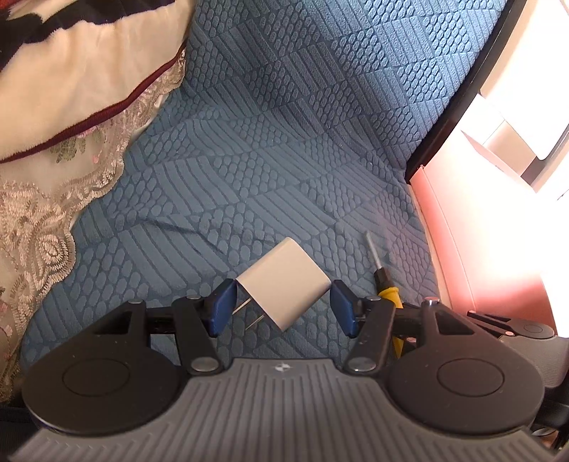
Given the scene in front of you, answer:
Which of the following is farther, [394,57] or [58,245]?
[394,57]

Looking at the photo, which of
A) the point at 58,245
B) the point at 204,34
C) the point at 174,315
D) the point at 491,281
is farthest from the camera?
the point at 204,34

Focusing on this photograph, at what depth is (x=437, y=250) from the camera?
0.31 m

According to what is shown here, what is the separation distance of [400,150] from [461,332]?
0.35m

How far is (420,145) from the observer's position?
35.5cm

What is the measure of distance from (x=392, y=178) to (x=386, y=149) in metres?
0.06

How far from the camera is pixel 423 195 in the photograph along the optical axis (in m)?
0.36

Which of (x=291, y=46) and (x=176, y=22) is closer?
(x=176, y=22)

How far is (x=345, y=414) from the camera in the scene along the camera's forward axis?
0.04 metres

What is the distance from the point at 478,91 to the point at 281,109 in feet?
0.95

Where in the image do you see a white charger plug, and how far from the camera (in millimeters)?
(284, 280), 131 millimeters

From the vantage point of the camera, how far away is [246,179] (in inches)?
10.39

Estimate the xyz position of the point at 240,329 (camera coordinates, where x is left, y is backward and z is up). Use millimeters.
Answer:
(31, -178, -77)

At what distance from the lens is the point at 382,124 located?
348 mm

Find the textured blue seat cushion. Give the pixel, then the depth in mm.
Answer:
(284,141), 323 mm

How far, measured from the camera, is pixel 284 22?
257mm

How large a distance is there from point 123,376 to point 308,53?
0.35 metres

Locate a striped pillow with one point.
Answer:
(71, 71)

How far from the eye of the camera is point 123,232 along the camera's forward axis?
18.3cm

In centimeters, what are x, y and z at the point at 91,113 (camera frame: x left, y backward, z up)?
(13.1, -13.6, 7.5)

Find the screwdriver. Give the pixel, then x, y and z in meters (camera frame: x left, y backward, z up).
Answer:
(385, 288), at (-0.097, -0.236, -0.063)
